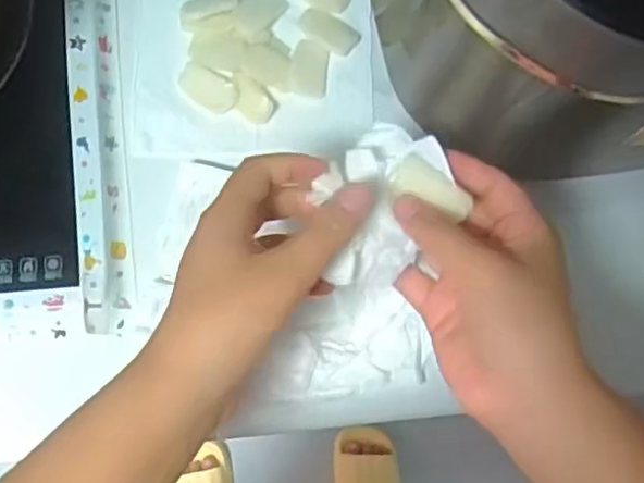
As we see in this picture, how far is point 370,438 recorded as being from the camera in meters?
1.249

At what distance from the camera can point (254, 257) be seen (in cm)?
32.5

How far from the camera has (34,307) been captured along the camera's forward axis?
1.520 ft

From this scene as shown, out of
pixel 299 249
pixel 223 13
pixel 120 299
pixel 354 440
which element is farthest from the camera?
pixel 354 440

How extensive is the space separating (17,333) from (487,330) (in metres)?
0.314

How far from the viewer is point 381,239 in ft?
1.218

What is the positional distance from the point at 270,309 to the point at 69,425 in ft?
0.321

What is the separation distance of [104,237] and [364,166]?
0.676 ft

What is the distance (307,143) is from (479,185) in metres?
0.171

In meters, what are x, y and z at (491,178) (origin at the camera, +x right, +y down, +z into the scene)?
(0.088, -0.033, 0.375)

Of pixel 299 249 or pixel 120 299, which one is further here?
pixel 120 299

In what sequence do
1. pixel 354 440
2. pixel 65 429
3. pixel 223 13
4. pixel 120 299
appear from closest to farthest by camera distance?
pixel 65 429, pixel 120 299, pixel 223 13, pixel 354 440

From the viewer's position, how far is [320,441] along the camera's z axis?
4.183 feet

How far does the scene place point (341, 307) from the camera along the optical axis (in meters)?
0.490

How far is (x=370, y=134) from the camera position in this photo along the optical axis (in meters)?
0.384

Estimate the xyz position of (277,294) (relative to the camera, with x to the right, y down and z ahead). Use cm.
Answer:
(-2.0, 2.4, 31.7)

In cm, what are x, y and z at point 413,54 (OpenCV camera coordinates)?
(6.0, -12.2, 46.7)

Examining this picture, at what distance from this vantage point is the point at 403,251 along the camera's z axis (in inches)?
14.57

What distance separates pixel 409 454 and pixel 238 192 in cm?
99.1

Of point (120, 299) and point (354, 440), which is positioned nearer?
point (120, 299)

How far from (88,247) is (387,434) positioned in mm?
892

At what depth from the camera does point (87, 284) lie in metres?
0.464
